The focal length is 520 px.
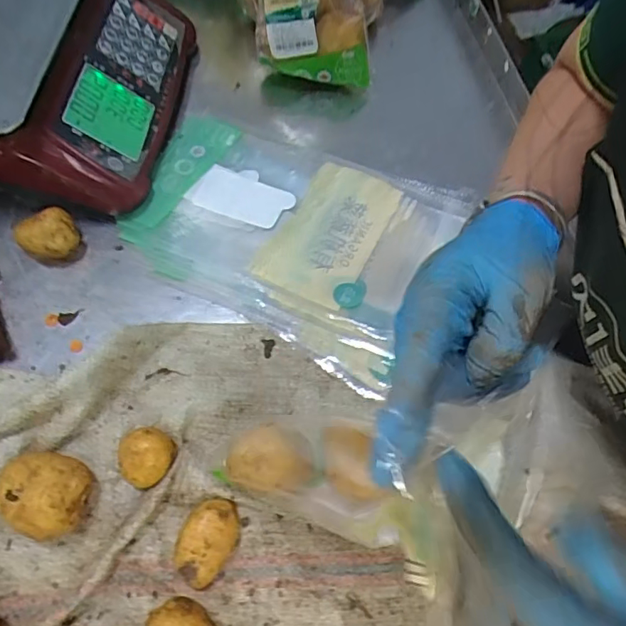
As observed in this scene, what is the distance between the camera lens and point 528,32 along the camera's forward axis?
2.11 metres

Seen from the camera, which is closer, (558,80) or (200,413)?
(558,80)

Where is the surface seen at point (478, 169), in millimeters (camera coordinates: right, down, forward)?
(248, -215, 783)

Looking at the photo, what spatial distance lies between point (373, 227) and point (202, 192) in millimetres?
196

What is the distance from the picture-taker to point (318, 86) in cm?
65.8

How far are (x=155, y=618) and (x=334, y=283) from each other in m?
0.34

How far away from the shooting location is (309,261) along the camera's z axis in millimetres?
565

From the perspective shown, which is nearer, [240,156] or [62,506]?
[62,506]

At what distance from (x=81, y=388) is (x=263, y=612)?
248 millimetres

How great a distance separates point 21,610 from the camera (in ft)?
1.41

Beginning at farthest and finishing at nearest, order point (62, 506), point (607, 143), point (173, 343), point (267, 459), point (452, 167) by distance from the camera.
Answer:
point (452, 167)
point (173, 343)
point (62, 506)
point (267, 459)
point (607, 143)

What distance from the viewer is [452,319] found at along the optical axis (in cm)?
22.7

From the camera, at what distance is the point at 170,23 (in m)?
0.61

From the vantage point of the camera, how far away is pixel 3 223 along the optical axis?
57.1cm

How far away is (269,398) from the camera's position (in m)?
0.50

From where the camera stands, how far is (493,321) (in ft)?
0.78

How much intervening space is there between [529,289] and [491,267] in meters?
0.02

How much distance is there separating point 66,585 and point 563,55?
58.8cm

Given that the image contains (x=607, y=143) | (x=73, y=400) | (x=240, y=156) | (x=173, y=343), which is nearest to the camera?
(x=607, y=143)

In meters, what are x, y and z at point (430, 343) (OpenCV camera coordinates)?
(0.049, 0.013, 0.218)

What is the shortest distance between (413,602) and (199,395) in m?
0.26

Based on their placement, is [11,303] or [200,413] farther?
[11,303]

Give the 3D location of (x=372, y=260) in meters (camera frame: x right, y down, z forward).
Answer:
(0.065, -0.057, 0.574)
